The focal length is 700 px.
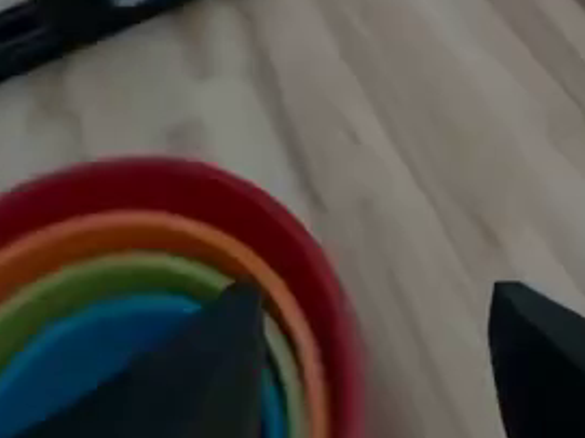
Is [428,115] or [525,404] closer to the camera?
[525,404]

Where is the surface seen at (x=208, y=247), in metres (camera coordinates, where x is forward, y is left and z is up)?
(0.329, 0.039, -0.013)

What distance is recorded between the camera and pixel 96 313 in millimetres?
349

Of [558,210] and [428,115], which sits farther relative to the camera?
[428,115]

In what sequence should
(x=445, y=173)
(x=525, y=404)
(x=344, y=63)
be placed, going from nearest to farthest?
(x=525, y=404) < (x=445, y=173) < (x=344, y=63)

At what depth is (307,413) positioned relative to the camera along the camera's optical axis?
0.276 metres

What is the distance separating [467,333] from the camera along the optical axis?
372 millimetres

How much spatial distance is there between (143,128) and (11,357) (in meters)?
0.227

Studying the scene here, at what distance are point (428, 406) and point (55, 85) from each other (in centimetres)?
41.0

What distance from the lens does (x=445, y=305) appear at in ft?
1.264

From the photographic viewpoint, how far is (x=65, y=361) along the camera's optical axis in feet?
1.145

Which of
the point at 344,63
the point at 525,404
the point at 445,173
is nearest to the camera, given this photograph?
the point at 525,404

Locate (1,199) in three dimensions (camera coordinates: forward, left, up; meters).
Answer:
(0.364, 0.151, 0.010)

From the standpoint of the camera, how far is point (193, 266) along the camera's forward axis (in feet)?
1.098

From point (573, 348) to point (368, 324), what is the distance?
1.025 ft

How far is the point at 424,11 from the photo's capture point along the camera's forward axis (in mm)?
520

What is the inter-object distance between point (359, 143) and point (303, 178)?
0.044 m

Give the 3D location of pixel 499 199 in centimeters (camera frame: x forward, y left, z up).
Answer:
(41.2, -12.3, 1.2)

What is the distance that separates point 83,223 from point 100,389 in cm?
29.4

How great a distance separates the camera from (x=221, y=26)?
0.573 m

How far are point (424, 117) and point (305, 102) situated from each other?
0.088 metres

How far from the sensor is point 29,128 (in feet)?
1.846

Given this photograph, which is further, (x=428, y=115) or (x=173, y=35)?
(x=173, y=35)
